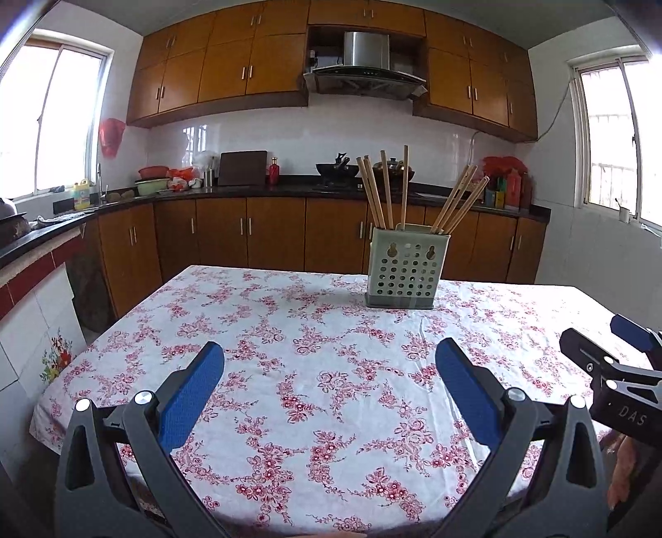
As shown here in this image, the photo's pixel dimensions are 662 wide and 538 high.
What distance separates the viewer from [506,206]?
171.5cm

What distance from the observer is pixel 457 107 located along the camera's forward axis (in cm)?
143.5

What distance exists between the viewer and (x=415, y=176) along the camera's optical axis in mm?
1970

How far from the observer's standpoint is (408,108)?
5.824 feet

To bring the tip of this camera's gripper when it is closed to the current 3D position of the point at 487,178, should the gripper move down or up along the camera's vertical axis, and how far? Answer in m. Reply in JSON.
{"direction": "up", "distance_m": 0.176}

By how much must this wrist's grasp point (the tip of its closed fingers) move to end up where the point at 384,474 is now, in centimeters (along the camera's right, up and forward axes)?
(4.5, -13.7, 2.8)

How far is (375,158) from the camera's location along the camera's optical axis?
75.91 inches

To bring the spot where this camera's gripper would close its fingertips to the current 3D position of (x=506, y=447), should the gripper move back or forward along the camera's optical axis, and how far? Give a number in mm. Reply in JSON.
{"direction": "back", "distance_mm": 88}

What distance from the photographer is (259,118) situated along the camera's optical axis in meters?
1.82

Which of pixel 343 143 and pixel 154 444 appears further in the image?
pixel 343 143

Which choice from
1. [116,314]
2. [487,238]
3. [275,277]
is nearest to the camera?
[275,277]

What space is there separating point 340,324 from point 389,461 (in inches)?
9.20

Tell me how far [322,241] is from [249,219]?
483 mm

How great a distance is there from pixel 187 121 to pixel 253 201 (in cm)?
130.1

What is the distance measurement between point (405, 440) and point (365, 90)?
6.900 feet

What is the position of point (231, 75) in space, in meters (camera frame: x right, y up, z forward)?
(-0.727, 1.412, 1.366)

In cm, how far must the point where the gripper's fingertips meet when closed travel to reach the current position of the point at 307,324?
25.9

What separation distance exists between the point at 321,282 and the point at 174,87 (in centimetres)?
209.0

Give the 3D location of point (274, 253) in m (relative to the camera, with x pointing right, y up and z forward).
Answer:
(-0.362, 0.101, 1.617)

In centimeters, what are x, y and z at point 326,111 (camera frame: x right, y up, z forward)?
(-3.4, 128.2, 180.5)

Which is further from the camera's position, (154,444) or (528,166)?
(528,166)

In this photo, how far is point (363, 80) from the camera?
4.677ft

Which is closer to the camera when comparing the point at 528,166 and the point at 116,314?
the point at 116,314

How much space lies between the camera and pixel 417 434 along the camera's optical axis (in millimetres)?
198

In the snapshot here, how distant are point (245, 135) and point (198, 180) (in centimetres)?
54.7

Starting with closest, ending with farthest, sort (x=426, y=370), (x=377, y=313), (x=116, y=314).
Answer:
1. (x=426, y=370)
2. (x=377, y=313)
3. (x=116, y=314)

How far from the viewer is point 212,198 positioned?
4.872 feet
